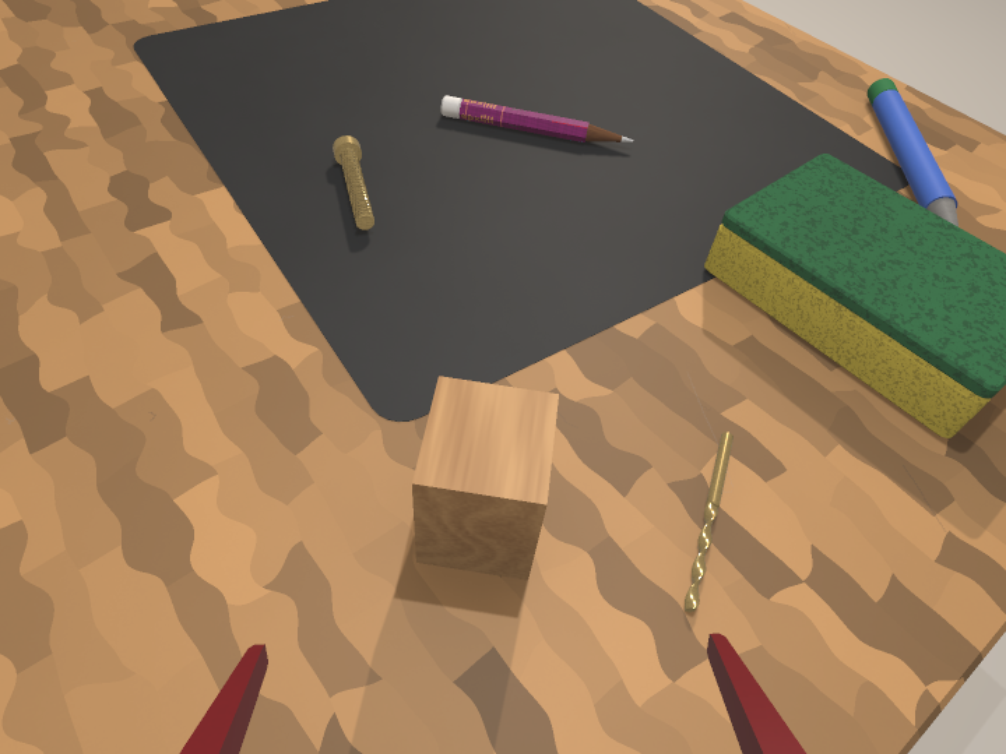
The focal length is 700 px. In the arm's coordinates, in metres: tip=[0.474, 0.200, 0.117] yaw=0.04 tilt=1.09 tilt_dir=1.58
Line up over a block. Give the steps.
Block: at (484, 476)
Spot straight below the gripper: (471, 752)
Error right in the image: about 0.001 m
Error up in the image: about 0.053 m
Image right, in the arm's axes = (cos(yaw), sin(yaw)) = (cos(0.04), sin(0.04)) = (0.999, 0.040)
Image up, in the arm's axes = (-sin(yaw), cos(yaw)) = (-0.040, 0.999)
Move = error right * image right + error up * image up = 0.001 * (0.999, 0.040) + 0.053 * (-0.040, 0.999) = (-0.001, 0.053) m
New position = tip + move = (0.474, 0.200) + (-0.001, 0.053) = (0.473, 0.253) m
Distance to move = sqrt((-0.001)^2 + 0.053^2) = 0.053 m
Lined up before the move (within 0.02 m)? 0.053 >= 0.02, so no
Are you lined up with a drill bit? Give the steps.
Drill bit: at (709, 518)
Spot straight below the gripper: (471, 752)
Error right in the image: about 0.074 m
Error up in the image: about 0.064 m
Image right, in the arm's axes = (cos(yaw), sin(yaw)) = (cos(0.04), sin(0.04)) = (0.999, 0.040)
Image up, in the arm's axes = (-sin(yaw), cos(yaw)) = (-0.040, 0.999)
Move = error right * image right + error up * image up = 0.074 * (0.999, 0.040) + 0.064 * (-0.040, 0.999) = (0.071, 0.067) m
New position = tip + move = (0.474, 0.200) + (0.071, 0.067) = (0.545, 0.267) m
Distance to move = sqrt(0.071^2 + 0.067^2) = 0.098 m
Lined up (within 0.02 m)? 0.098 >= 0.02, so no
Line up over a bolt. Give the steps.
Bolt: at (354, 182)
Spot straight below the gripper: (471, 752)
Error right in the image: about -0.051 m
Error up in the image: about 0.218 m
Image right, in the arm's axes = (cos(yaw), sin(yaw)) = (cos(0.04), sin(0.04)) = (0.999, 0.040)
Image up, in the arm's axes = (-sin(yaw), cos(yaw)) = (-0.040, 0.999)
Move = error right * image right + error up * image up = -0.051 * (0.999, 0.040) + 0.218 * (-0.040, 0.999) = (-0.060, 0.216) m
New position = tip + move = (0.474, 0.200) + (-0.060, 0.216) = (0.414, 0.416) m
Distance to move = sqrt((-0.060)^2 + 0.216^2) = 0.224 m
Lined up before the move (within 0.02 m)? 0.224 >= 0.02, so no
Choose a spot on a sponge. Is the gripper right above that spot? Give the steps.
Sponge: at (873, 286)
Spot straight below the gripper: (471, 752)
Error right in the image: about 0.143 m
Error up in the image: about 0.142 m
Image right, in the arm's axes = (cos(yaw), sin(yaw)) = (cos(0.04), sin(0.04)) = (0.999, 0.040)
Image up, in the arm's axes = (-sin(yaw), cos(yaw)) = (-0.040, 0.999)
Move = error right * image right + error up * image up = 0.143 * (0.999, 0.040) + 0.142 * (-0.040, 0.999) = (0.137, 0.148) m
New position = tip + move = (0.474, 0.200) + (0.137, 0.148) = (0.611, 0.348) m
Distance to move = sqrt(0.137^2 + 0.148^2) = 0.202 m
Lined up (within 0.02 m)? 0.202 >= 0.02, so no
